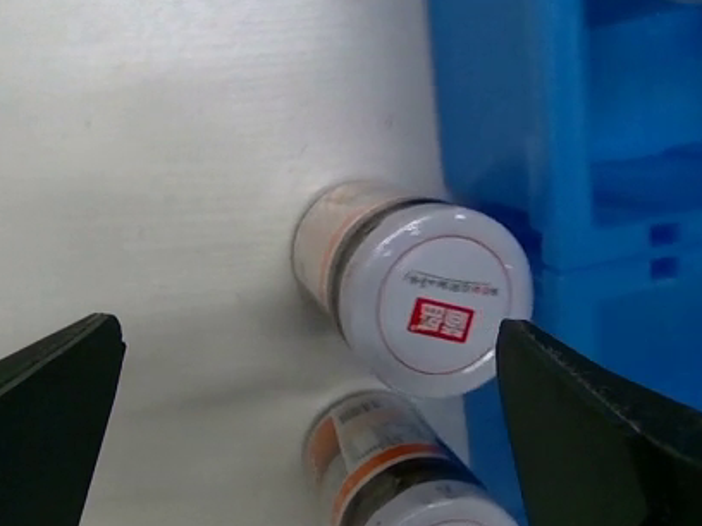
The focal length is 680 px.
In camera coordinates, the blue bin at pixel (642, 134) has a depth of 31.7 centimeters.
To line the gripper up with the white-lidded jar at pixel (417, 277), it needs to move 3.2 centimeters to the right.
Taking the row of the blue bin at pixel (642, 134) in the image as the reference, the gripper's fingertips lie below it.
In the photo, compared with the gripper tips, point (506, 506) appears lower.
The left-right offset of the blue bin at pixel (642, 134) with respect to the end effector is 15.2 centimeters to the right.
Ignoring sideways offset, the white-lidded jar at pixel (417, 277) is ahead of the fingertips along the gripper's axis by 4.4 centimeters.
